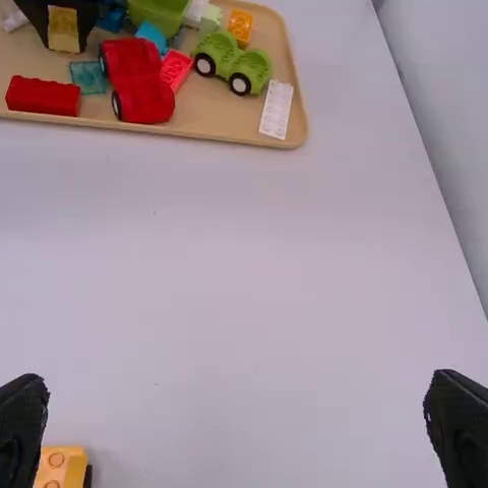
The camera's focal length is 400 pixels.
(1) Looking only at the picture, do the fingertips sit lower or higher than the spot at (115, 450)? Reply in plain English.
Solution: The fingertips are higher in the picture.
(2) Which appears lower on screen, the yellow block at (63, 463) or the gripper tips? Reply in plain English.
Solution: The yellow block at (63, 463) is lower in the picture.
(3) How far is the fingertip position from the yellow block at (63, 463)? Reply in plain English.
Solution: The Euclidean distance from the gripper fingertips to the yellow block at (63, 463) is 8.4 inches.
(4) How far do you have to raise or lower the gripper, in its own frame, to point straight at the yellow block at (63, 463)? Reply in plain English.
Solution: The gripper's vertical error to the yellow block at (63, 463), expressed in its own frame, is 6.2 inches down.
